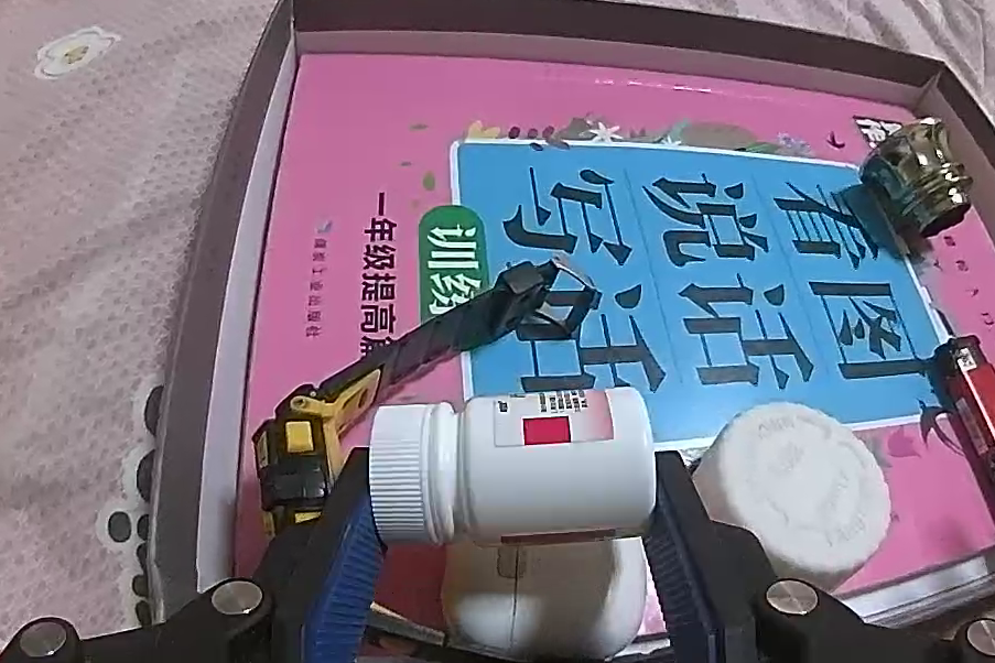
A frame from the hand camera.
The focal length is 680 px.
### between the white pill bottle and the tray which is further from camera
(A) the tray
(B) the white pill bottle
A

### Give me the direct distance from the white pill bottle at (523,468) to the pink book at (358,132).
(A) 8.8 inches
(B) 12.6 inches
(C) 6.1 inches
(D) 18.0 inches
C

### How long is it, the white pill bottle?
(A) 1.8 inches
(B) 3.9 inches
A

### Can I get the width of the white pill bottle?
(A) 1.0 inches
(B) 2.0 inches
(C) 0.4 inches
(D) 0.2 inches
A

